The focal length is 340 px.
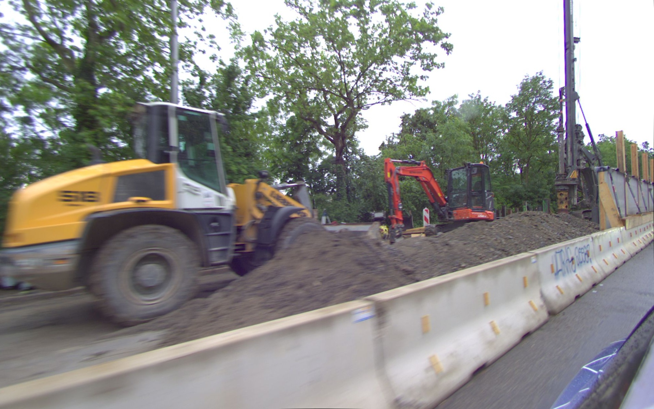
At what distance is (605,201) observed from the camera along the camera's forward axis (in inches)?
398

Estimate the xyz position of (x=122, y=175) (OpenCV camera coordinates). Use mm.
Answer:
(-2802, -342, 4727)

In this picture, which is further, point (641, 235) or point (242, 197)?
point (641, 235)

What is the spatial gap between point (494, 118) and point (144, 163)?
116ft

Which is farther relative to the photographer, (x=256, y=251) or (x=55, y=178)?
(x=256, y=251)

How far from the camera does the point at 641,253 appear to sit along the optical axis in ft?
32.4

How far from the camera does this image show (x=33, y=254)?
384 centimetres

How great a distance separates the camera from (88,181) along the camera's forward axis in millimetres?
4427

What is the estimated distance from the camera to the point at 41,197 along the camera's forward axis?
4121mm

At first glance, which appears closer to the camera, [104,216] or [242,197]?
[104,216]

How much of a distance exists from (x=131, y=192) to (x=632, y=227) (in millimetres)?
13239

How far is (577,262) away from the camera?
5.90 m

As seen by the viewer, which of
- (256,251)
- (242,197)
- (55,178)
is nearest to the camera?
(55,178)

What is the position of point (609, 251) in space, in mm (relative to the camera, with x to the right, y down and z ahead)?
(6579, 1118, 7749)

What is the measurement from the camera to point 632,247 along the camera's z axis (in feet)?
31.0

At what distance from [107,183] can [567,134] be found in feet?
118

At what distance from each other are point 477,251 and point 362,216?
14.1 metres

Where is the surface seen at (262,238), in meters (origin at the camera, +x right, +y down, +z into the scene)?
(-1.06, 0.64, 5.95)

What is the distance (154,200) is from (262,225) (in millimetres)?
1836

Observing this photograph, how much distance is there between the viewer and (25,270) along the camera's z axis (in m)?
3.83

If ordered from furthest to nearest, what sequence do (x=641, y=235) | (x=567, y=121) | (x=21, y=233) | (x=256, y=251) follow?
(x=567, y=121) → (x=641, y=235) → (x=256, y=251) → (x=21, y=233)

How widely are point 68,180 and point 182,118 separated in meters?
1.90

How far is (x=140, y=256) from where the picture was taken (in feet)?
14.4
